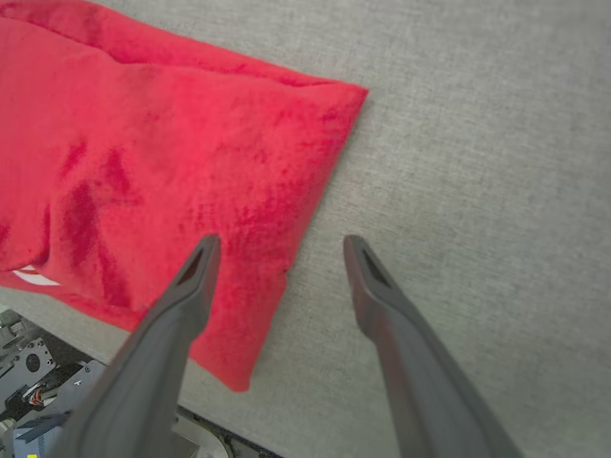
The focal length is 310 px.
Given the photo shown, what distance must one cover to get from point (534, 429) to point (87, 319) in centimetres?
23.9

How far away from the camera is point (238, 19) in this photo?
0.162 m

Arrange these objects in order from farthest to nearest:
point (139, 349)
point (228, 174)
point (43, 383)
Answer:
point (43, 383) > point (228, 174) > point (139, 349)

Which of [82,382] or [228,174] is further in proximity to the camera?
[82,382]

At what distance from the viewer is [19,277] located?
5.95 inches

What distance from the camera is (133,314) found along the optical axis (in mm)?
153

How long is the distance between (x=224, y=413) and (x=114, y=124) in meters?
0.160

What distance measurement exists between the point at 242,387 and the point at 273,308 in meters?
0.046

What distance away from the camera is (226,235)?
141 millimetres

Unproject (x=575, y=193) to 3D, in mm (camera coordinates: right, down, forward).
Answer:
(116, -15, 141)

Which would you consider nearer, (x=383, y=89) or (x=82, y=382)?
(x=383, y=89)

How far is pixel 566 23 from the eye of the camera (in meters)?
0.146

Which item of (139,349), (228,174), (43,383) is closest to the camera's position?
(139,349)

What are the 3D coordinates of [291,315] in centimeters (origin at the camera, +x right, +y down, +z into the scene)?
(-0.7, 4.4, 15.8)

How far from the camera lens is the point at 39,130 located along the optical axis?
0.453 feet

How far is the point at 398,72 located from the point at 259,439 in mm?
201

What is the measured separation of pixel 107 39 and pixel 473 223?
0.691ft

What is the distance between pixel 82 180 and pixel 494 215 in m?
0.186

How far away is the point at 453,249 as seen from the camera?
0.146 meters

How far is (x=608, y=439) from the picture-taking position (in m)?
0.141

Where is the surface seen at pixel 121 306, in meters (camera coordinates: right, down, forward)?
(-0.093, 0.039, 0.149)

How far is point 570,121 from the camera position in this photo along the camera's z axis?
0.467ft

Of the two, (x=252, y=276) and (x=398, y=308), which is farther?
(x=252, y=276)
